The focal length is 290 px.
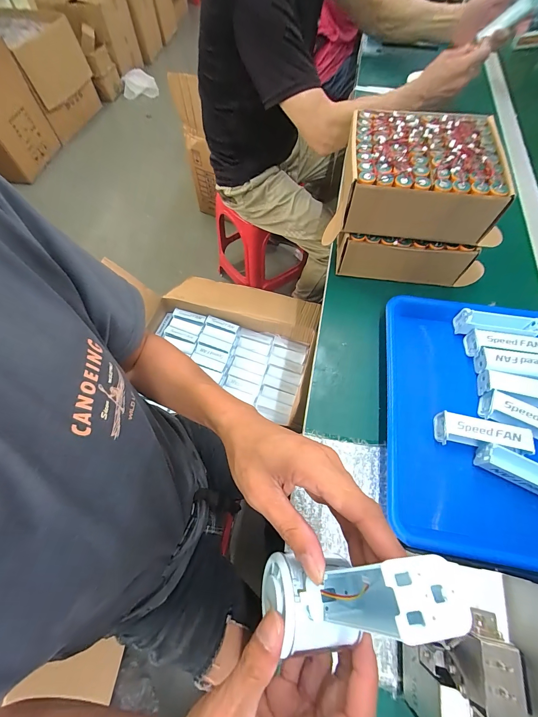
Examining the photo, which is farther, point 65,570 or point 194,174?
point 194,174

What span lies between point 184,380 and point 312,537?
20.8cm

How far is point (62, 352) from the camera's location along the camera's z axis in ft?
0.712

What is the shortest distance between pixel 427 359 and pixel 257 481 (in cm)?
37.7

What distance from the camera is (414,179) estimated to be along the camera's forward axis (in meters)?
0.374

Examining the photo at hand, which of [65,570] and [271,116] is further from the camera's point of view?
[271,116]

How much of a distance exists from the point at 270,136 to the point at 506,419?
0.856 metres

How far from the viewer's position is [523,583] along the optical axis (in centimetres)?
23.9

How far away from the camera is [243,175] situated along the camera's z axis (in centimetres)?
90.9

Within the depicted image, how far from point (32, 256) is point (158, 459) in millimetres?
224

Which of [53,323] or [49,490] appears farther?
[53,323]

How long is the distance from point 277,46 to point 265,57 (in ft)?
0.138

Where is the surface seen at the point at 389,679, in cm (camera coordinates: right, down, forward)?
(11.5, 30.7, 26.4)

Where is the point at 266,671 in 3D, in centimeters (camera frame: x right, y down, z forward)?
(-0.1, 19.0, 16.6)

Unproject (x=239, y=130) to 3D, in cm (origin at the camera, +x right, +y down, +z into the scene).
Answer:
(-8.1, -61.1, 81.5)

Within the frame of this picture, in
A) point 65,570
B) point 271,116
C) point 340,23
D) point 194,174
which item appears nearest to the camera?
point 65,570

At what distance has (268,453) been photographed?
0.207 m

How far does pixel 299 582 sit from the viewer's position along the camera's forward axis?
7.35 inches

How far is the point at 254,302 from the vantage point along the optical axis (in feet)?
2.993

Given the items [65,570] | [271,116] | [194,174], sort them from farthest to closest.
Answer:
[194,174], [271,116], [65,570]

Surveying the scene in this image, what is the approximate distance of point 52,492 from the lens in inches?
7.72

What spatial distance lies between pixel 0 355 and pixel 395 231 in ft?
1.496

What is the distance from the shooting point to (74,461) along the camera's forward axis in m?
0.213
